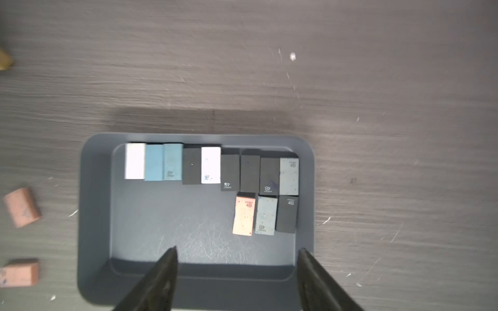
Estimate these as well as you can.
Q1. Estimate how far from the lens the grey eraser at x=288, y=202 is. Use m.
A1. around 0.222m

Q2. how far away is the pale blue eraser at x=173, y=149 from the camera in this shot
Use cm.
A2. around 22.6cm

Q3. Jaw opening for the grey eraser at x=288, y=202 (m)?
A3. around 0.026m

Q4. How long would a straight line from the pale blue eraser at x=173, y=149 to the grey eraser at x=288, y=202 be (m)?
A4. around 0.160m

